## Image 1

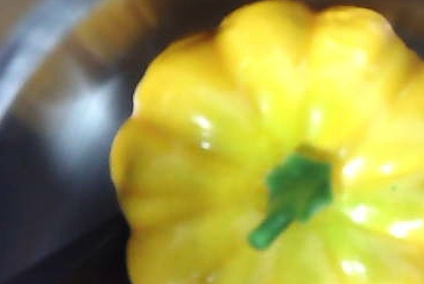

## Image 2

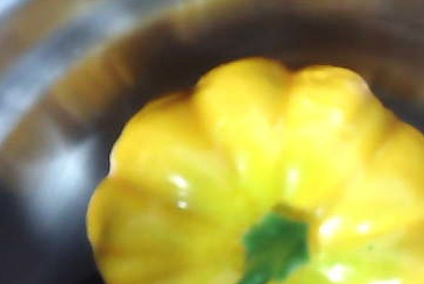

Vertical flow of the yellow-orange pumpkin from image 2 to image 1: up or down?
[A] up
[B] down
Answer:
[A] up
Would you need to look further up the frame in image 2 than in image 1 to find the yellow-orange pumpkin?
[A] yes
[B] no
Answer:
[B] no
